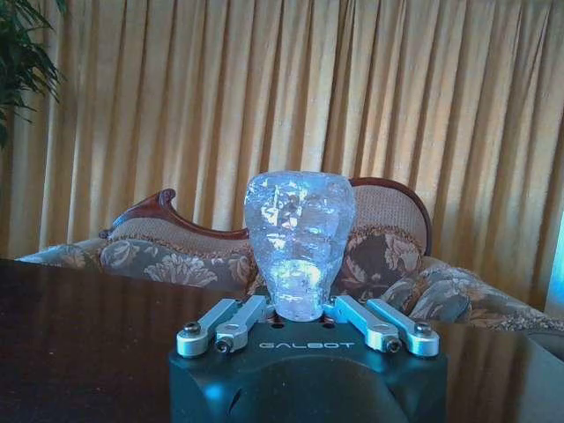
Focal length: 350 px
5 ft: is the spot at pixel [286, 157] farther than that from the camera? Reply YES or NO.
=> YES.
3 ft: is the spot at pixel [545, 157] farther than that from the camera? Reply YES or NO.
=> YES.
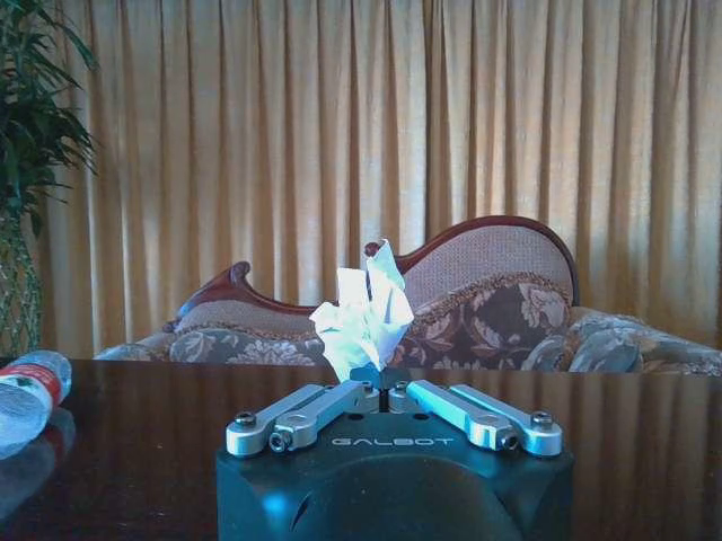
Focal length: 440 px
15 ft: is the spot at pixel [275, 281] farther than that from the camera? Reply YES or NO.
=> NO.
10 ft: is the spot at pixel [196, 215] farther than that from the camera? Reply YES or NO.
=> NO.
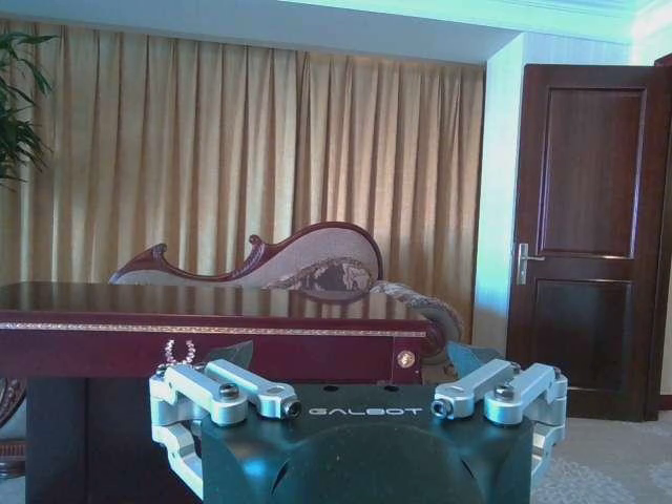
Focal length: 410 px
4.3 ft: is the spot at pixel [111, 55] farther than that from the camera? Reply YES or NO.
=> YES.
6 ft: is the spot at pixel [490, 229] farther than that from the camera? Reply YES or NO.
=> YES.
